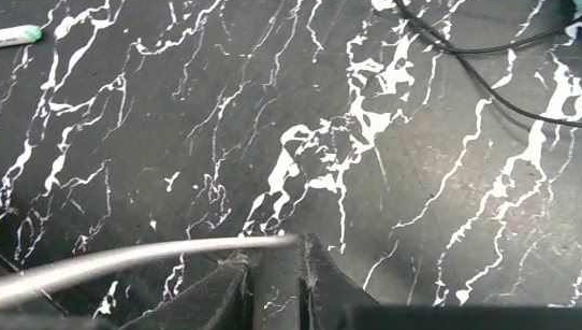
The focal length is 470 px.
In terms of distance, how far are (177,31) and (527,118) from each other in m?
0.25

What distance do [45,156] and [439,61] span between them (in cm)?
30.7

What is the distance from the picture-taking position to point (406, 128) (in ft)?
0.99

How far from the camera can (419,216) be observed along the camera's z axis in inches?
11.60

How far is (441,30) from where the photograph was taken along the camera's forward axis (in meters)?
0.30

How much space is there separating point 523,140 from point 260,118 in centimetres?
17.2

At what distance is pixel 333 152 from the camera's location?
1.030 feet

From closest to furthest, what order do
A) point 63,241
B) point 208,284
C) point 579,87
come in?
point 208,284
point 579,87
point 63,241

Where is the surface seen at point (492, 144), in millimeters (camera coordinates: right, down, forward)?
(126, -13, 288)

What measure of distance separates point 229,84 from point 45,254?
0.649 ft

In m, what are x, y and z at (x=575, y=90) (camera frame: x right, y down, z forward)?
(0.173, -0.045, 0.279)

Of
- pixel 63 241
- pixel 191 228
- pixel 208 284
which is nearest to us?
pixel 208 284

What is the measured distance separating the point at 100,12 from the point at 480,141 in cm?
30.2

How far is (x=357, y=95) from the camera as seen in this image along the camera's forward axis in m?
0.31

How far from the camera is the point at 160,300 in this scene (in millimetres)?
336

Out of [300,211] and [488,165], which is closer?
[488,165]

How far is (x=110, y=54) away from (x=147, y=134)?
0.07 metres

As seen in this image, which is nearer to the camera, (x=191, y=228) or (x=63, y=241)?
(x=191, y=228)

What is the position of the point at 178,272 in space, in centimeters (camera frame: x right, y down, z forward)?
(-8.1, 7.8, 33.5)

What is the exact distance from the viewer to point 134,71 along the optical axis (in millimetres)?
362

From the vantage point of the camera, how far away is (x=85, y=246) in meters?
0.36

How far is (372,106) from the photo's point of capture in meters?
0.31
